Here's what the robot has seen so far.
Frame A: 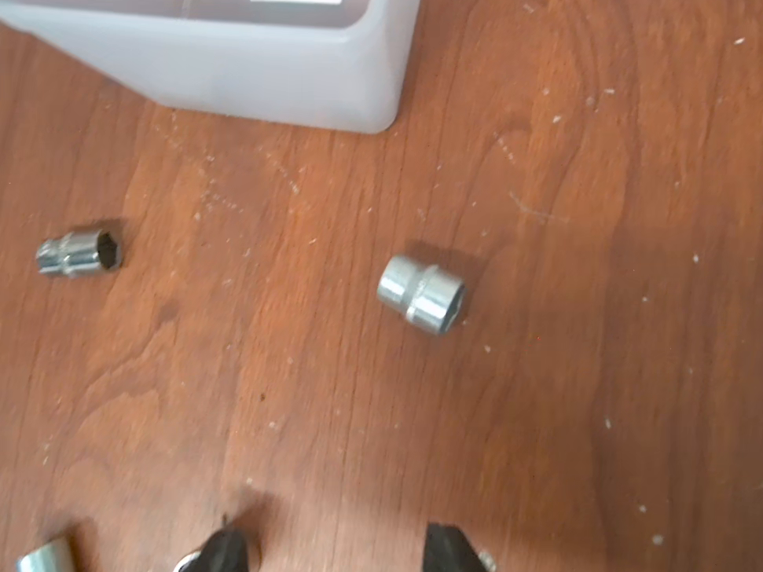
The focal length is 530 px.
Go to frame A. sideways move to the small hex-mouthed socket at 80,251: Left 3.8 inches.
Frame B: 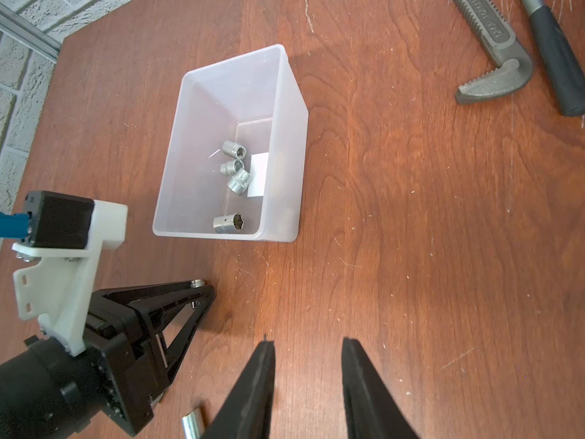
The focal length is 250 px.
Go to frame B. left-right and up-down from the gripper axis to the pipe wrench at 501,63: Right 5.6 inches, up 4.0 inches.
